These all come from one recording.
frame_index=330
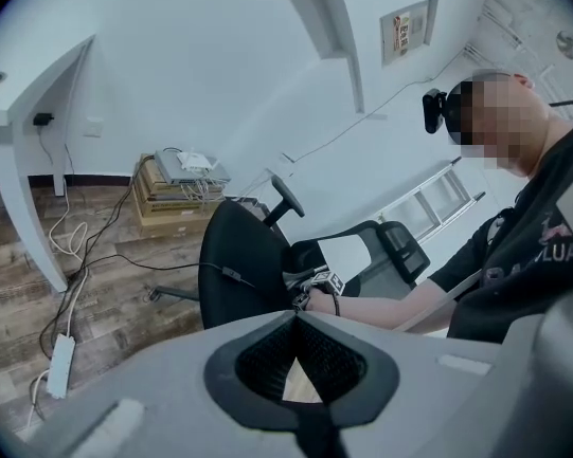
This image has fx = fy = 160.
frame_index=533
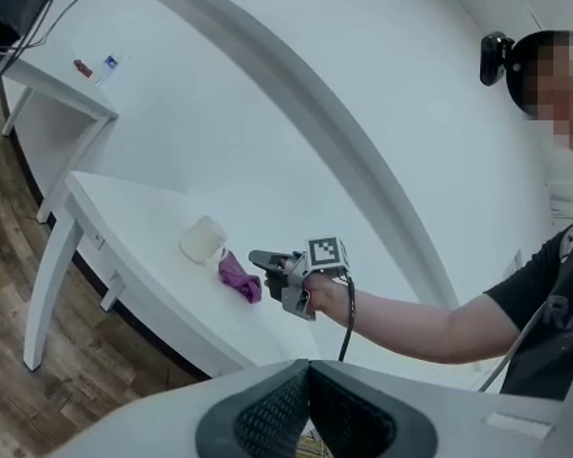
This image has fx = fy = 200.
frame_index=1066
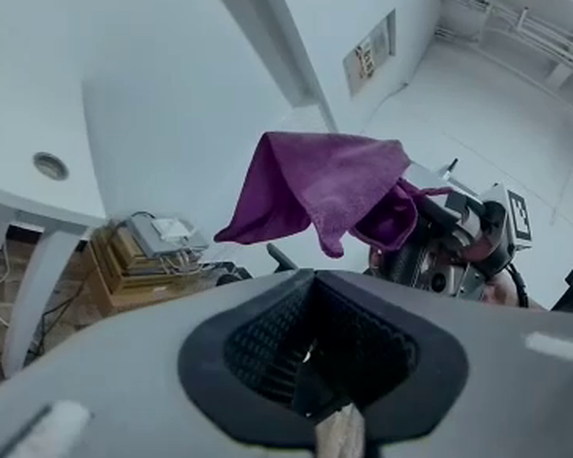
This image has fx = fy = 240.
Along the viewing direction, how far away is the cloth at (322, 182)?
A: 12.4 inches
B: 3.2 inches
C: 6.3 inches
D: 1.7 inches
C
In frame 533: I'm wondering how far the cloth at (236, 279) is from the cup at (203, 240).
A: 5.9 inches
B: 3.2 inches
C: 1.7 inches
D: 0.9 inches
A
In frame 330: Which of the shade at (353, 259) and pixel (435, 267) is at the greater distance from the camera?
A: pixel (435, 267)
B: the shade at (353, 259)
A
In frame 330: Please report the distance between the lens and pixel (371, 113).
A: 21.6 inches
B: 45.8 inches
B
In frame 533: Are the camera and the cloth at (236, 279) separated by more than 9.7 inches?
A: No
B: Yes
B
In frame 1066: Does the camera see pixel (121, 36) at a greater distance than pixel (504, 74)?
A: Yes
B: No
B
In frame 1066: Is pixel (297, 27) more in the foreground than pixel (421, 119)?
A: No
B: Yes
B
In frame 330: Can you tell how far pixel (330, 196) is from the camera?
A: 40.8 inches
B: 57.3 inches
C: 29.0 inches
B
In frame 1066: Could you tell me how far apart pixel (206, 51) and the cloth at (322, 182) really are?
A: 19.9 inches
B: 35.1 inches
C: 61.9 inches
B
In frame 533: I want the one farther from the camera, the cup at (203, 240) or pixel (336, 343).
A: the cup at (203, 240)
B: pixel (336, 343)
B
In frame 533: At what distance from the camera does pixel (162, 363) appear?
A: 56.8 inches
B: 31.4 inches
B
